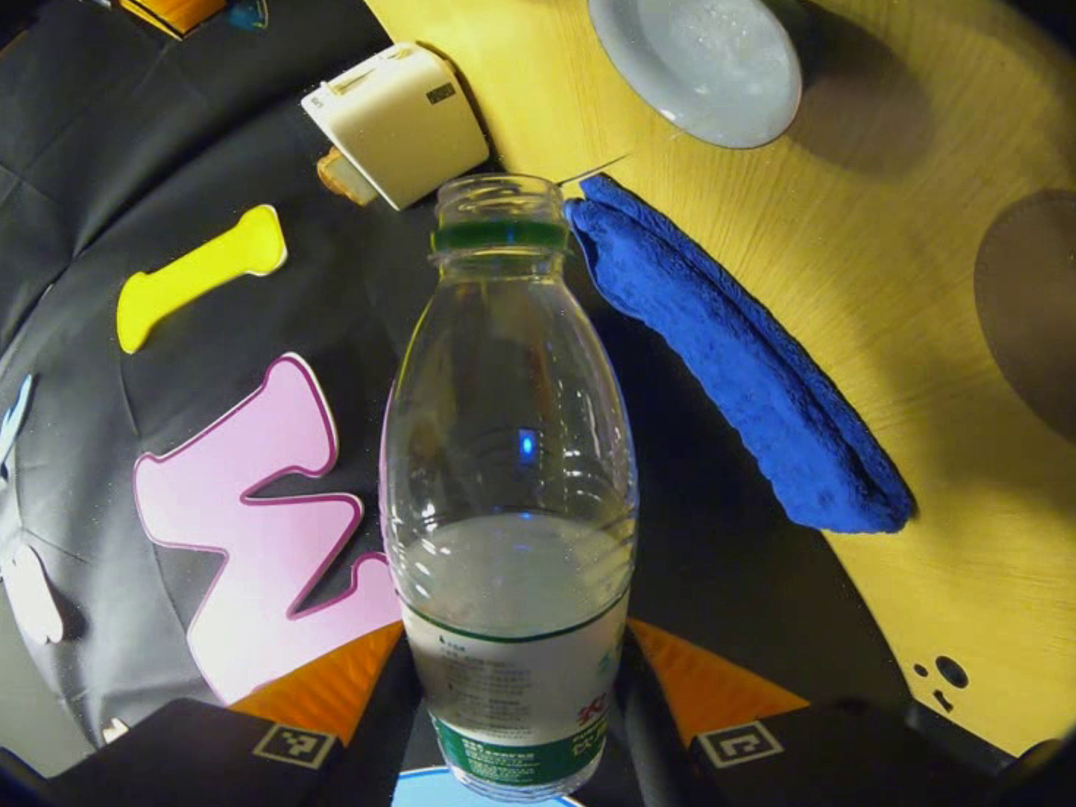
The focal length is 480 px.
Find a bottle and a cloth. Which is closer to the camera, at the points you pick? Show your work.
Bottle: pixel (508, 456), depth: about 8.9 cm
Cloth: pixel (839, 489), depth: about 22.1 cm
Comparison: 8.9 < 22.1
Closer: bottle
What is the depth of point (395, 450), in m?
0.098
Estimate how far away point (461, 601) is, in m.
0.091
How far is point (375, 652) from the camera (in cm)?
11.2
